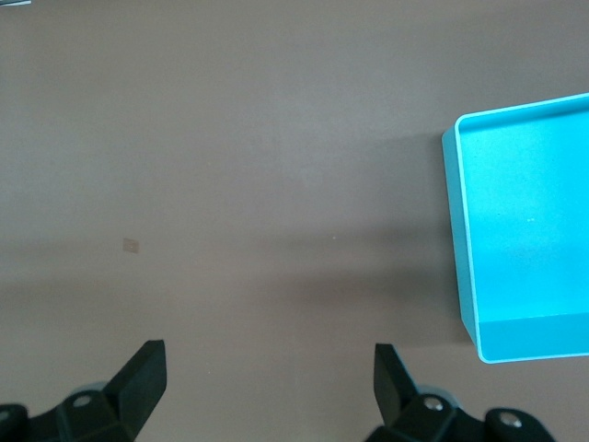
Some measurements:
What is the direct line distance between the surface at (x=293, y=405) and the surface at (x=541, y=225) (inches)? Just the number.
19.4
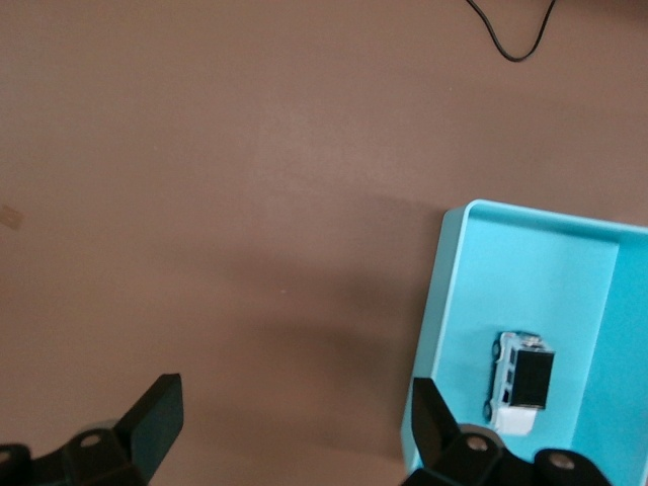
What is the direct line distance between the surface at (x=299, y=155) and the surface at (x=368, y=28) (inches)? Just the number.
6.6
